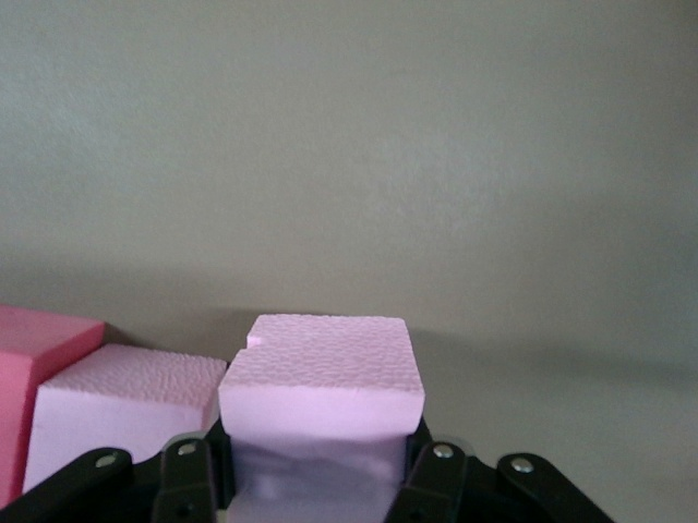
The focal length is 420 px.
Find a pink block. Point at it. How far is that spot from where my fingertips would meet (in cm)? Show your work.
Where the fingertips would meet: at (325, 425), depth ≈ 16.4 cm
Pink block: at (322, 376), depth ≈ 12.4 cm
Ahead = object depth − fingertip depth = 12.4 − 16.4 = -4.0 cm
Right of the fingertips ≈ 0.1 cm
Down from the fingertips ≈ -3.0 cm
Straight-line distance = √(ahead² + right² + down²) = √((-4.0)² + 0.1² + (-3.0)²) = 5.0 cm
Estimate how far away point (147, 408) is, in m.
0.16
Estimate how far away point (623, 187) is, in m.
0.24
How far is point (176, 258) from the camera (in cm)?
21.1
